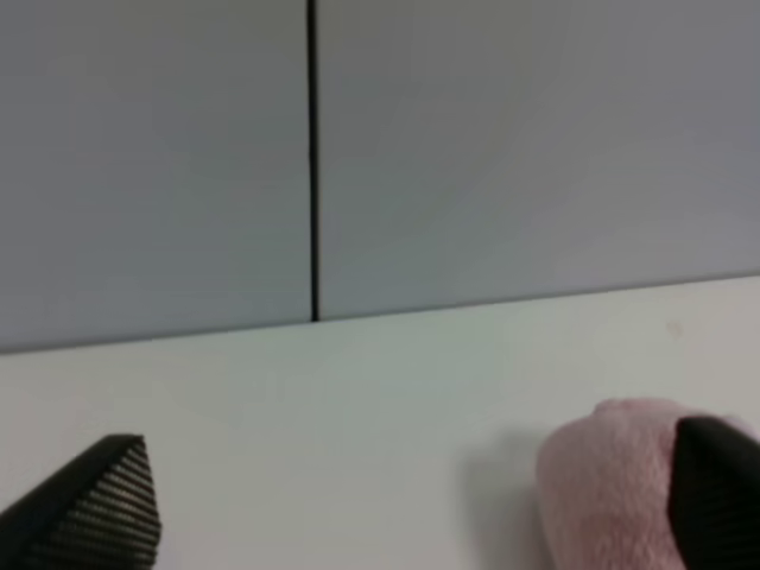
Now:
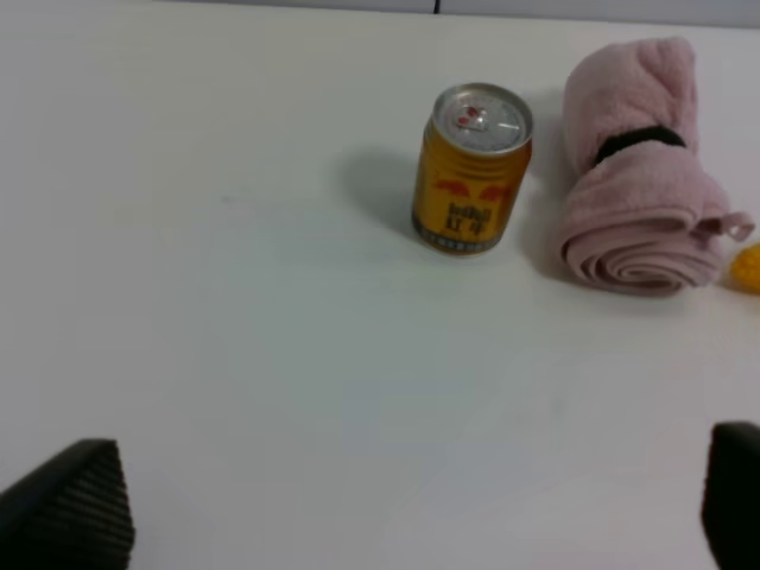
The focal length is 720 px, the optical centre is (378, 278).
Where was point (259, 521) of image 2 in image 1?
out of view
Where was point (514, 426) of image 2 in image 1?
out of view
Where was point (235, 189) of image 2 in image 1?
out of view
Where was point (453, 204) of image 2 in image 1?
out of view
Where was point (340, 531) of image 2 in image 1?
out of view
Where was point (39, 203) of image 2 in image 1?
out of view
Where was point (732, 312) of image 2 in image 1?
out of view
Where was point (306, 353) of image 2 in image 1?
out of view
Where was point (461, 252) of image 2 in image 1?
out of view
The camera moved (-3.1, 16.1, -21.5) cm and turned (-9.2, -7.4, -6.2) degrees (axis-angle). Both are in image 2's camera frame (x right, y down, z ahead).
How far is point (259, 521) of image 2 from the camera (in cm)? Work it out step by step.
Match in image 1: out of view, so can't triangulate
Estimated depth ≈ 34.4 cm
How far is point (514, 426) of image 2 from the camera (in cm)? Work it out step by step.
Match in image 1: out of view, so can't triangulate
Estimated depth ≈ 39.1 cm
